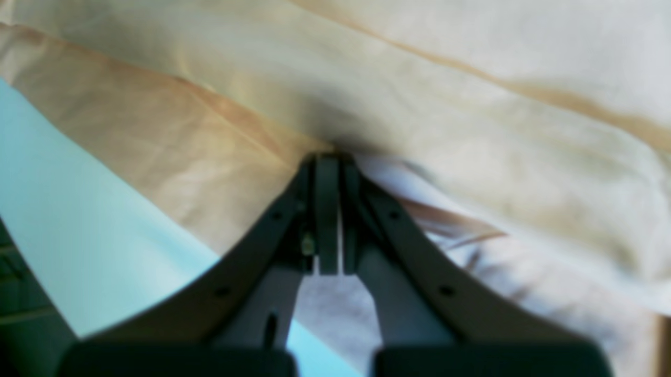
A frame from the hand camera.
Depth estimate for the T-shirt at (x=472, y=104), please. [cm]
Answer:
11
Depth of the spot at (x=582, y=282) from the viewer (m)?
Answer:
0.11
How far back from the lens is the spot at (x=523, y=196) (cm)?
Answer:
10
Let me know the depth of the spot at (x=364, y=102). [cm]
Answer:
12
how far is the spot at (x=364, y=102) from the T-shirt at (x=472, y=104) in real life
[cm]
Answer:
4
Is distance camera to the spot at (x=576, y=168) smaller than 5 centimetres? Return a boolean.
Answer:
false
